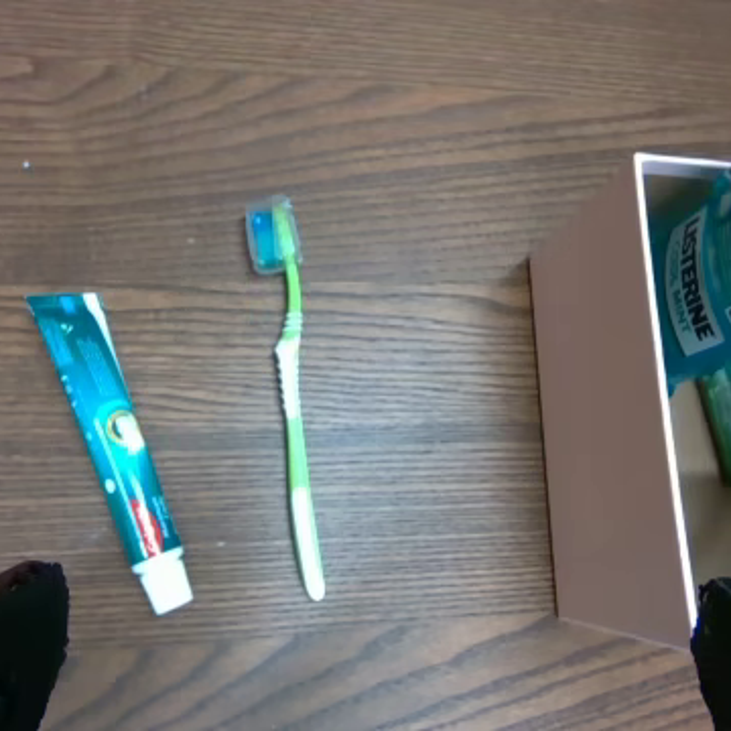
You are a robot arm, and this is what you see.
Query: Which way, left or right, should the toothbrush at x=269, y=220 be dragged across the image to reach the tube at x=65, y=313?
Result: Left
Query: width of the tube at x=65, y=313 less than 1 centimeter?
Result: No
